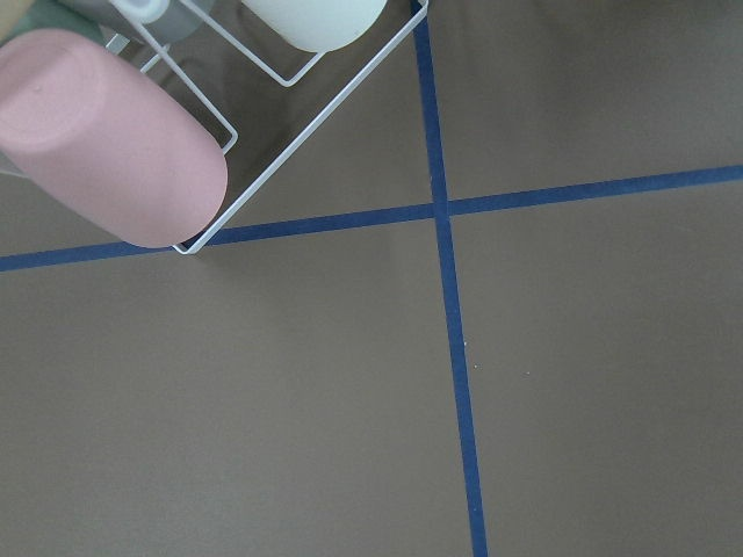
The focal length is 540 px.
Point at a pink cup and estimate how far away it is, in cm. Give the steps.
Position in the image: (105, 139)
Edges: (65, 205), (141, 72)
Apparent span = sqrt((141 - 65)**2 + (205 - 72)**2) = 153 px
Actual span ~ 6.8 cm
Distance = focal length * actual span / apparent span = 540 * 6.8 / 153 = 24.0 cm
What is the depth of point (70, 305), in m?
0.371
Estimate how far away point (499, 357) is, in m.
0.359
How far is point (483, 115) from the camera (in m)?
0.351
